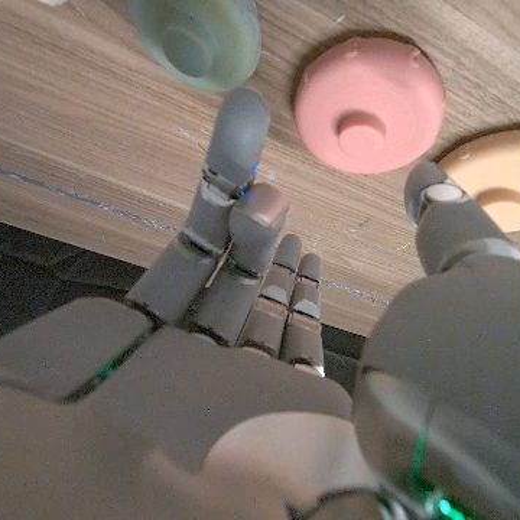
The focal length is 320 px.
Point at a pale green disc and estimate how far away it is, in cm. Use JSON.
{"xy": [197, 38], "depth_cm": 15.0}
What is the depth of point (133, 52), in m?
0.20
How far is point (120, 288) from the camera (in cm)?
62.8
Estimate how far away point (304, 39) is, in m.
0.17
